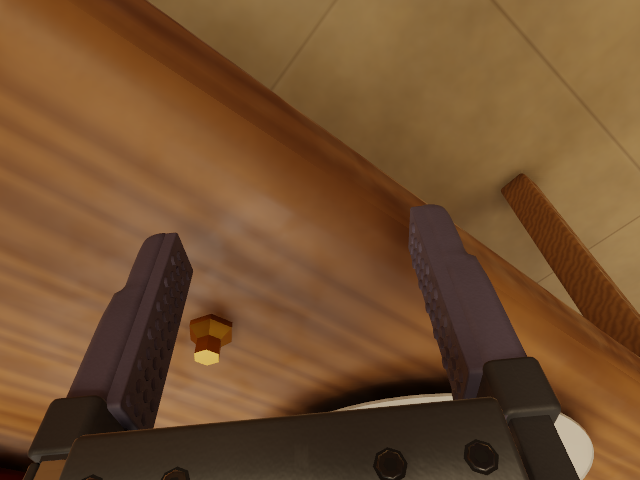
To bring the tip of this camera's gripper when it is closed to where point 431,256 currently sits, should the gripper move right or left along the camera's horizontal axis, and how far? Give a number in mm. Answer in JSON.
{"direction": "right", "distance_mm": 35}

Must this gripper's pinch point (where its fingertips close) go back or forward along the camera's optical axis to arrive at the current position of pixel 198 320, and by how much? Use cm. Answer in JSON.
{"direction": "forward", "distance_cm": 6.3}

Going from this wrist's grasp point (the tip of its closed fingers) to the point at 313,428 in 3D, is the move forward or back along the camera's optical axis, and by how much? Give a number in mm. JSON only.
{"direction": "back", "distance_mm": 64}

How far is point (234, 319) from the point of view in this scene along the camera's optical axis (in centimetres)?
19.7

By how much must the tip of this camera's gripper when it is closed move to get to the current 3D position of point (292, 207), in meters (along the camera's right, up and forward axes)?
(-0.003, 0.012, 0.028)

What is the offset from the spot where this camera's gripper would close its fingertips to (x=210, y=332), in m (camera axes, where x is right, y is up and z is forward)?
(-0.042, -0.042, 0.061)

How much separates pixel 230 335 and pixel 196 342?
16 millimetres

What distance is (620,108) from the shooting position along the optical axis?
956 mm

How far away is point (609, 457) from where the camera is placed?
1.058ft

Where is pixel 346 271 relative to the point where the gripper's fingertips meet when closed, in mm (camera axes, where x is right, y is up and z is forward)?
(18, -13, 50)

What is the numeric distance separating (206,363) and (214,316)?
0.021 m

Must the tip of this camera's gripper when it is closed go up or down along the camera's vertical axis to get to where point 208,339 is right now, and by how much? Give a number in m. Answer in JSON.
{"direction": "down", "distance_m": 0.044}

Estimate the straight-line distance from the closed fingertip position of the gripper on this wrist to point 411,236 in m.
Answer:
0.034

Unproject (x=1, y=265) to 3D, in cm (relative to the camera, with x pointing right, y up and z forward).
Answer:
(-12.7, -1.0, 16.9)

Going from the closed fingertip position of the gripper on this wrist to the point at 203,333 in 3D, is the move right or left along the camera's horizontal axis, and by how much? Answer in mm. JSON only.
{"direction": "left", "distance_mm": 45}

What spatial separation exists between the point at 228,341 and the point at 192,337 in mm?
17

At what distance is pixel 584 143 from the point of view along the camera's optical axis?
3.314ft

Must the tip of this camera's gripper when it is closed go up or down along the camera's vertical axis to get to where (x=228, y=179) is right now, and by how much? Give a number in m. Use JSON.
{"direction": "up", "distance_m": 0.021}

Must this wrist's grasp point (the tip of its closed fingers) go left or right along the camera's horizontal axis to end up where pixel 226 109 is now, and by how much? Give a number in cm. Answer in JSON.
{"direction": "left", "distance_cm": 2.4}

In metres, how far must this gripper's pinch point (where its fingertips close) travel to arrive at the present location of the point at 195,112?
0.053
